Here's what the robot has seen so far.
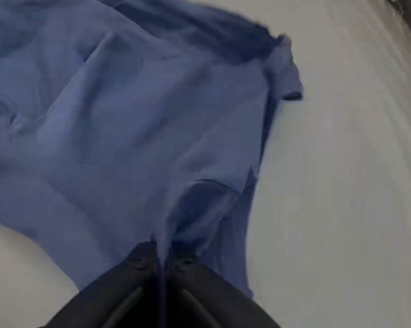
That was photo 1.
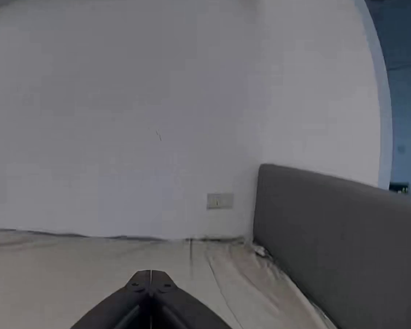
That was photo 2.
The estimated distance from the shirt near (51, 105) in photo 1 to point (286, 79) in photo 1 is 23.1 cm.
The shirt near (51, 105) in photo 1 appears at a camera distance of 20.6 cm.
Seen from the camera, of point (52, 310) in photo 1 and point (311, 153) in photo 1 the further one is point (311, 153) in photo 1.
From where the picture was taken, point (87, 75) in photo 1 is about 21.6 cm away.
